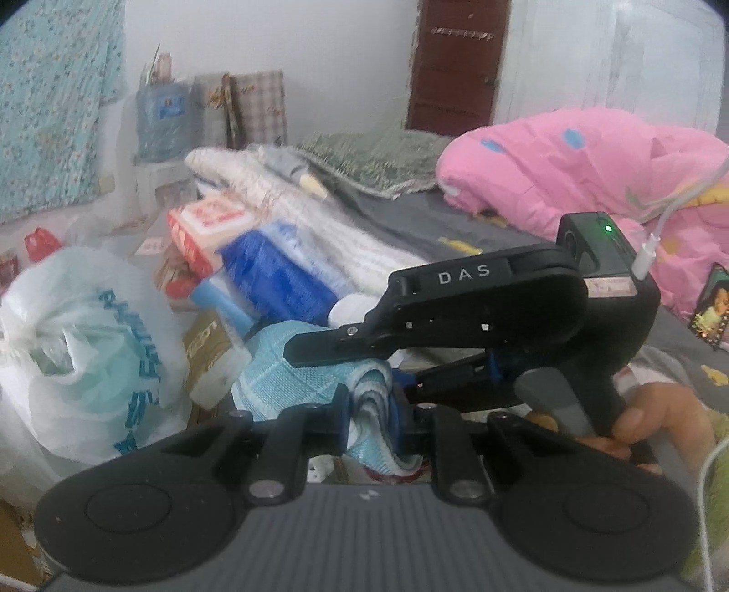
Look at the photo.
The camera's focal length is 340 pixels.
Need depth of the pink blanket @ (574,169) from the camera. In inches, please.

21.2

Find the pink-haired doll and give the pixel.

pink-haired doll not visible

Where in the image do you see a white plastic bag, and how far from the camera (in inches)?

(87,346), 6.3in

